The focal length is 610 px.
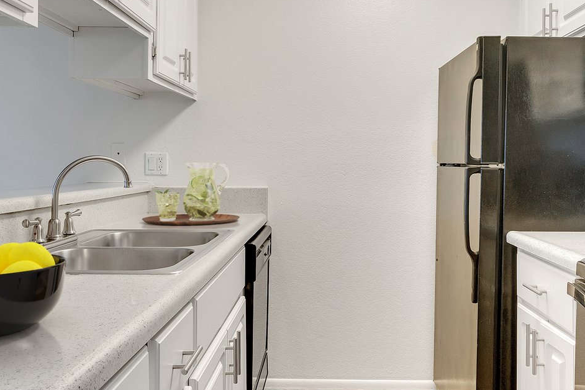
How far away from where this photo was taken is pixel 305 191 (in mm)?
3140

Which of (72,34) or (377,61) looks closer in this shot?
(72,34)

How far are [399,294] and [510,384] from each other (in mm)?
914

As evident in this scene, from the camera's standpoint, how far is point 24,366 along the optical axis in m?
0.77

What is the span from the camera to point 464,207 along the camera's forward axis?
7.96ft

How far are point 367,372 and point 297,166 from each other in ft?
3.66

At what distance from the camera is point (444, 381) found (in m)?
2.86

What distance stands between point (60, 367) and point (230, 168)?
2.41 metres

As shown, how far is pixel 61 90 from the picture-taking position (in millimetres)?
3040

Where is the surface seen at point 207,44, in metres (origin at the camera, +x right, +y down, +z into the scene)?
(-0.43, -0.77, 3.14)

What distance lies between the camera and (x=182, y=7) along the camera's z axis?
280 cm

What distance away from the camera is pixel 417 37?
308cm

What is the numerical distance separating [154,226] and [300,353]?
1.16 m

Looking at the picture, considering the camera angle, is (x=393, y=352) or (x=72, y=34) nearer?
(x=72, y=34)

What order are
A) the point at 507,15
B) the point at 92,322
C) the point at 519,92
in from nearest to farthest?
1. the point at 92,322
2. the point at 519,92
3. the point at 507,15

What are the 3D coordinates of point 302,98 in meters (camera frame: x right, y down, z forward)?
(0.05, -0.49, 3.12)

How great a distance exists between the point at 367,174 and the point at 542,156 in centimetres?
102

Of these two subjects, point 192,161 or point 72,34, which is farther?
point 192,161

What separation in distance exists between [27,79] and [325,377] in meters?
2.09

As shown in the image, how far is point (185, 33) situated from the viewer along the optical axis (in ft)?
9.39

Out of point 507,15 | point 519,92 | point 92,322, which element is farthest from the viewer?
point 507,15

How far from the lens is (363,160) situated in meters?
3.11

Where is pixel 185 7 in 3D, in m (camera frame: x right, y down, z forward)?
(-0.49, -0.88, 2.86)
